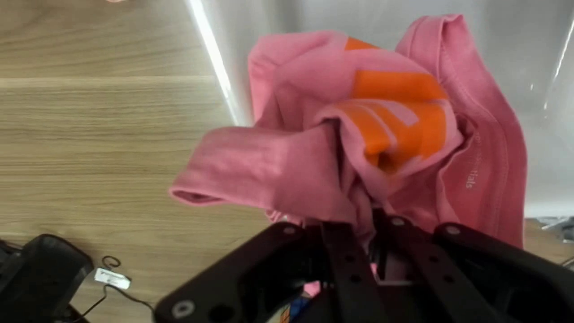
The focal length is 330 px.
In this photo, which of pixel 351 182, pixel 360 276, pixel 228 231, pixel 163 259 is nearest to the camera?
pixel 360 276

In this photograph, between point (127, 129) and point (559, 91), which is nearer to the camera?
point (559, 91)

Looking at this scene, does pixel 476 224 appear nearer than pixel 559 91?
Yes

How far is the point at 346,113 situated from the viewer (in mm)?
130

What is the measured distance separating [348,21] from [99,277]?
0.640 meters

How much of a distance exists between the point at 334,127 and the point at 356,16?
0.164 m

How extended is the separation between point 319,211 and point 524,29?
0.788 ft

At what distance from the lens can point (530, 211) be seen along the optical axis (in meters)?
0.240

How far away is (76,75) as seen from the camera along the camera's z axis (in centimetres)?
33.7

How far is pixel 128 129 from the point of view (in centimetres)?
37.7

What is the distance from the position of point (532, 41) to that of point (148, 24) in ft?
1.039

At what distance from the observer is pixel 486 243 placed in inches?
4.42

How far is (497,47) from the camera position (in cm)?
26.2

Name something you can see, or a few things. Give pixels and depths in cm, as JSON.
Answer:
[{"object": "pink cloth", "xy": [304, 166], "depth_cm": 13.2}]

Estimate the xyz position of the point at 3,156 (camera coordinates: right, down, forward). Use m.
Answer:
(-0.377, -0.010, 0.436)

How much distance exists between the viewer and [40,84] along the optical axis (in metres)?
0.351

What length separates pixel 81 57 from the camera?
322 mm

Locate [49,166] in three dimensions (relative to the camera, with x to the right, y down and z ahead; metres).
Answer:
(-0.318, 0.004, 0.437)
